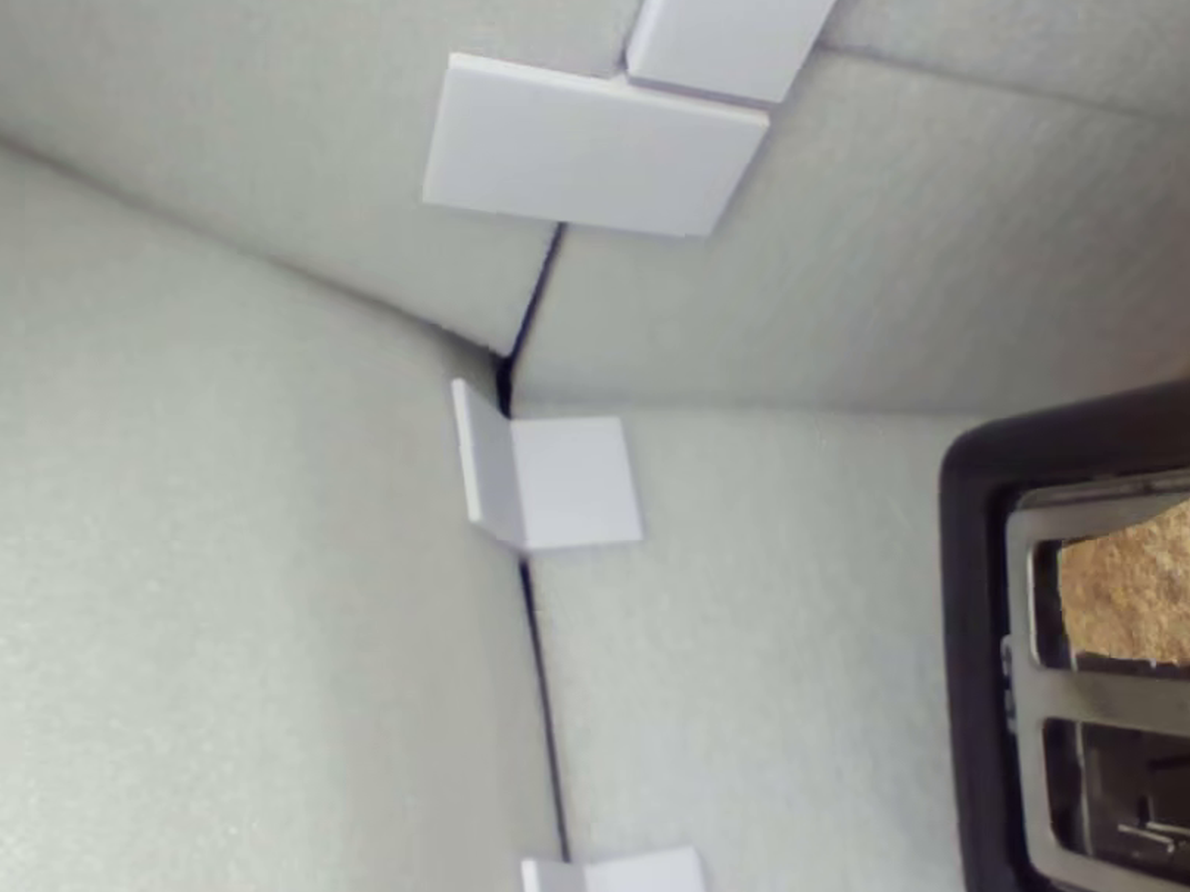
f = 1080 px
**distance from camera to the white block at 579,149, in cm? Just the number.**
43.4

